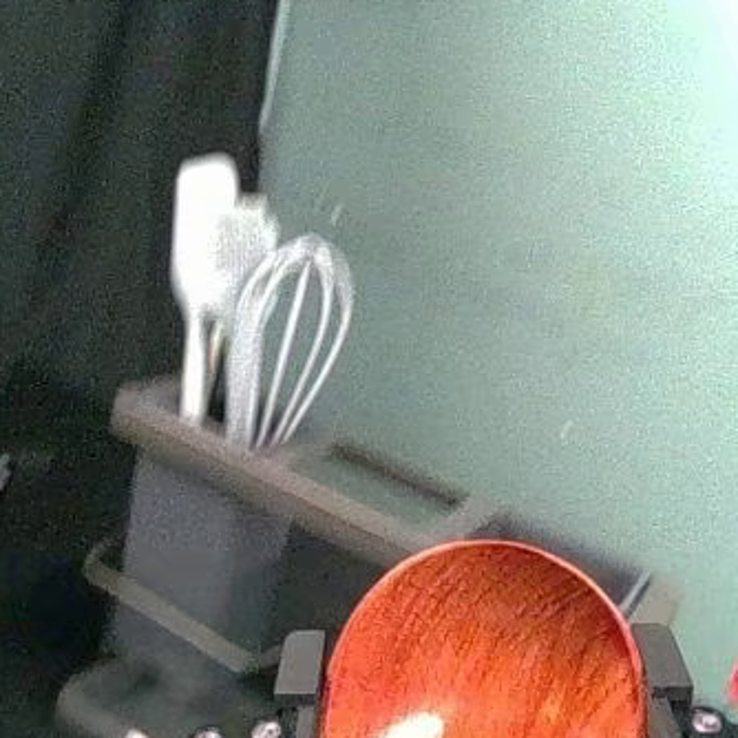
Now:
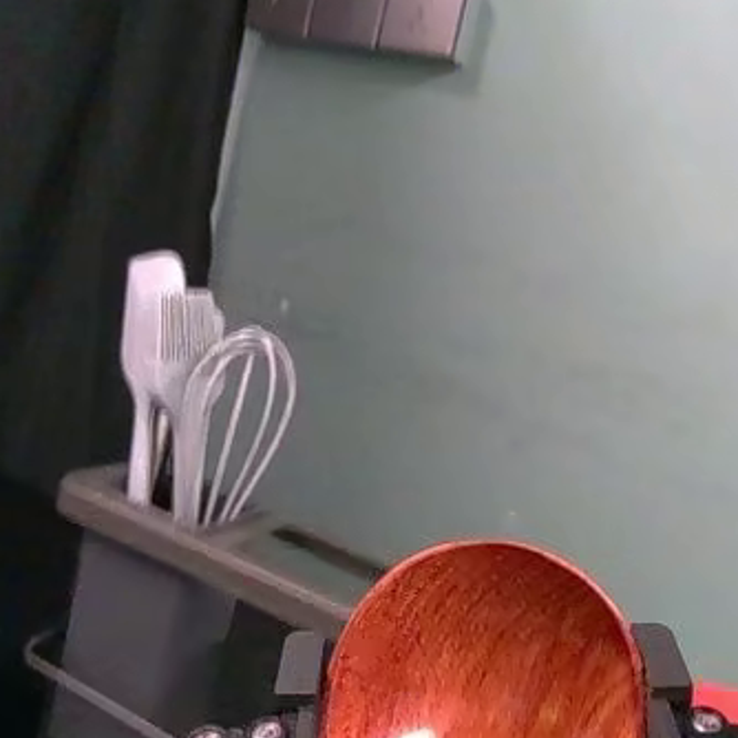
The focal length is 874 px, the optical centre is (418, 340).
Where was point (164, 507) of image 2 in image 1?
[219, 421]
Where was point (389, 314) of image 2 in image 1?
[443, 224]
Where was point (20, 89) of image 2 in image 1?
out of view
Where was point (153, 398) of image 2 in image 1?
[206, 313]
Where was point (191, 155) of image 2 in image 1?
[238, 58]
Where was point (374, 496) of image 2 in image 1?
[426, 408]
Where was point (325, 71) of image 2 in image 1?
out of view
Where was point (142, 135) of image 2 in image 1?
[188, 38]
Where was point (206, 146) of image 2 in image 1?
[254, 49]
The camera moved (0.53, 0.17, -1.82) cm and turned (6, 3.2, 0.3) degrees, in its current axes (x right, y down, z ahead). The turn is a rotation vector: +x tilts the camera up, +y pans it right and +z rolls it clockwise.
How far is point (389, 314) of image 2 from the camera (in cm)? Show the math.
In image 1: (443, 224)
Lens distortion: small
Without the rotation = (443, 224) rotated by (-6, -3.2, -0.3) degrees = (394, 316)
Disparity in x = 394 - 389 = 5 px, too small to triangulate
Depth by eye ≈ 92.3 cm
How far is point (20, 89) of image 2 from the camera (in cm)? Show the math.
In image 1: out of view, so can't triangulate
Depth by eye ≈ 84.9 cm
